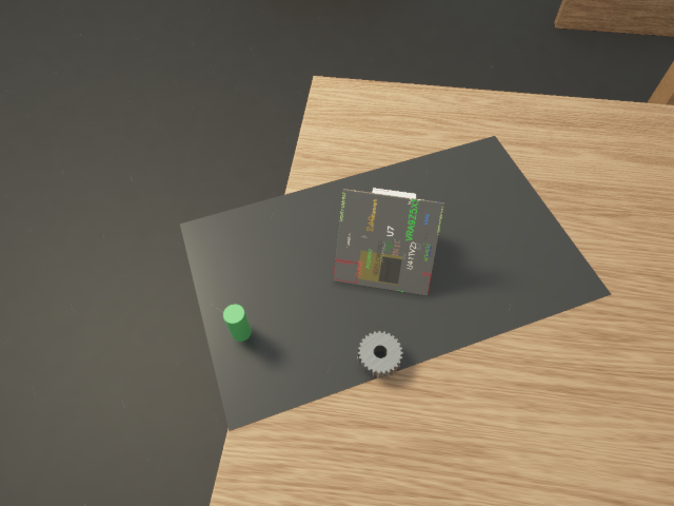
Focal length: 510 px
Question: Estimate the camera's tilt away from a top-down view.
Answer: 33°

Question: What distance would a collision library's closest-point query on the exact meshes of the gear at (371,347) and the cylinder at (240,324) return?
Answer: 5.4 in

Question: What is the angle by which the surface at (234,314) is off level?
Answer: 0°

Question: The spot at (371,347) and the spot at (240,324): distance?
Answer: 6.2 in

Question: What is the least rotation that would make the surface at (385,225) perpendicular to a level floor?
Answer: 39°

